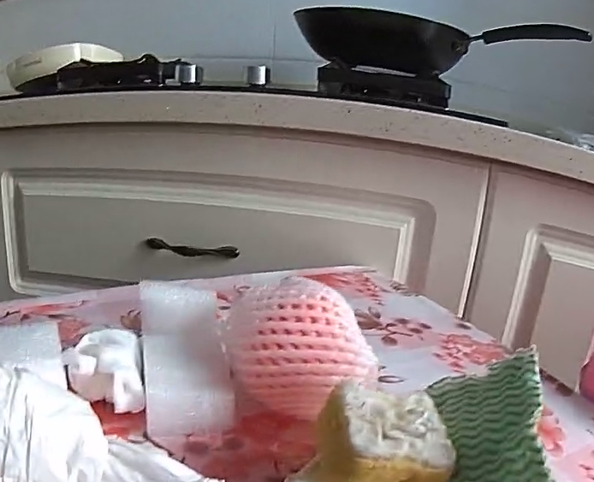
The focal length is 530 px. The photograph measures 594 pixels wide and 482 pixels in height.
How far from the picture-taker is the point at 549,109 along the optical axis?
1.095m

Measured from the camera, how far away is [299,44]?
114.5 centimetres

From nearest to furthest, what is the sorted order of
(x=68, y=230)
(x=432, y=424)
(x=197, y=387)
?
1. (x=432, y=424)
2. (x=197, y=387)
3. (x=68, y=230)

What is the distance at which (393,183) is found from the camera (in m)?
0.636

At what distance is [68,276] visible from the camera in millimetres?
737

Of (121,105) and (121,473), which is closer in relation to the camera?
(121,473)

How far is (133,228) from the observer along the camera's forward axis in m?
0.701

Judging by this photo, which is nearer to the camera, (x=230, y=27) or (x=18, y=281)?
(x=18, y=281)

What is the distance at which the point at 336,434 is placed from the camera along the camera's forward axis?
0.231 metres

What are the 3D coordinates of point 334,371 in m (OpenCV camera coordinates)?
(0.021, 0.069, 0.279)

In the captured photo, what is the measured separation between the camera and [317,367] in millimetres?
281

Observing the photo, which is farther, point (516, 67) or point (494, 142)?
point (516, 67)

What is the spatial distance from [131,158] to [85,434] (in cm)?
51.8

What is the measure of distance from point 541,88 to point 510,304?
26.78 inches

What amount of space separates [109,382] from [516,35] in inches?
29.72

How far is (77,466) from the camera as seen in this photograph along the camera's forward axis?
20.4 cm

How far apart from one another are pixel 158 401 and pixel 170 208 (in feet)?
1.422

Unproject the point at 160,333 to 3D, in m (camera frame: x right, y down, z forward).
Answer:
(-0.089, 0.060, 0.334)

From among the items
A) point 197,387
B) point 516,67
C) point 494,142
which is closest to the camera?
point 197,387

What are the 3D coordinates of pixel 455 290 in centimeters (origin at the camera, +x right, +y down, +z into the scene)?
(20.5, 5.5, 65.7)

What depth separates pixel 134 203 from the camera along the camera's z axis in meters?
0.691

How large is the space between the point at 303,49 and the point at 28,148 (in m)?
0.673

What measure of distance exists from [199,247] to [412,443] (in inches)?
19.92
